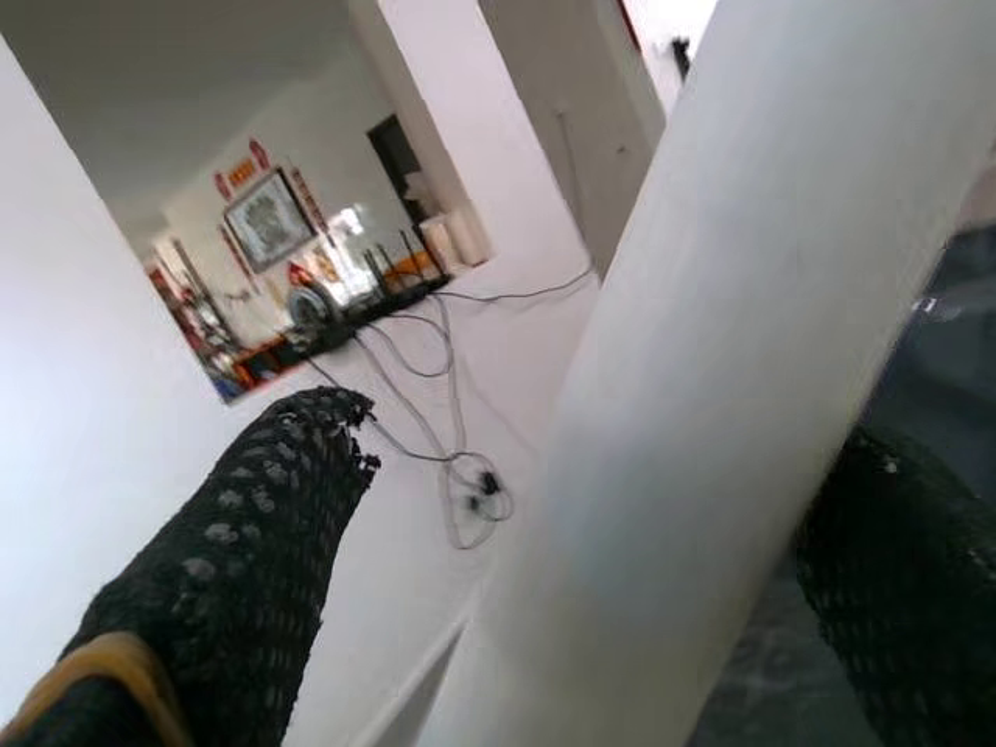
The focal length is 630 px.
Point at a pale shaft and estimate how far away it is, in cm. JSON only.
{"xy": [716, 391], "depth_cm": 6.9}
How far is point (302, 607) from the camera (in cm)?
6.9
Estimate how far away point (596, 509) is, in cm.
7.3
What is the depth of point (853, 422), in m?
0.076
